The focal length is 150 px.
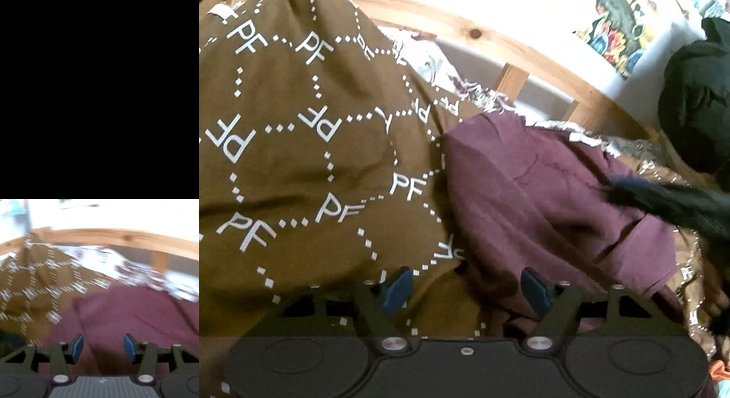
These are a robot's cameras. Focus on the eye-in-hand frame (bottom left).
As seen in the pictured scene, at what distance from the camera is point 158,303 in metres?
0.278

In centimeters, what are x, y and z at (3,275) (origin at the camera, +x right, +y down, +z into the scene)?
(-28.8, -6.9, 36.0)

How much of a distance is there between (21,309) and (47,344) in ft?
0.471

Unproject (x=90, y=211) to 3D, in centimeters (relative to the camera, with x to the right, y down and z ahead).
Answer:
(-4.0, -34.2, 49.6)

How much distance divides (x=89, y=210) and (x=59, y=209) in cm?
17.8

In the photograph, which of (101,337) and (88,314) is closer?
(101,337)

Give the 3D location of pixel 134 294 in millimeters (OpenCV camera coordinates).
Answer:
(79, -9, 322)

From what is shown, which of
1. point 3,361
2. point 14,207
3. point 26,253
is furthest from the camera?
point 14,207

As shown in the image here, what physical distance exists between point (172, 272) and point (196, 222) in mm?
177

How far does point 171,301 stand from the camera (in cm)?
27.4

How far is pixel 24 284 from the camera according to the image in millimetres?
366

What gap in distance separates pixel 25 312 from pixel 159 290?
0.338 metres

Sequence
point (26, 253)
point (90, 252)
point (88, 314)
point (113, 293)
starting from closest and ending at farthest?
point (88, 314), point (113, 293), point (26, 253), point (90, 252)

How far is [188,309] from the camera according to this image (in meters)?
0.234

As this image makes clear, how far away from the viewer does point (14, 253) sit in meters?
0.392

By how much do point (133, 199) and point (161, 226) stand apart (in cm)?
12.9

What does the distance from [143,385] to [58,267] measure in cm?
38.9

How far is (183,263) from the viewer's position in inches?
13.93

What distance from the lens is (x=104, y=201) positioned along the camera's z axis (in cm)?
44.3

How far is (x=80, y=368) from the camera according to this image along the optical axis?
0.701ft

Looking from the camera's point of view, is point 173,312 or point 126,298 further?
point 126,298

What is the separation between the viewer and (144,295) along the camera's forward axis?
0.310m

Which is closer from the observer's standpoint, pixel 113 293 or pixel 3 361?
pixel 3 361
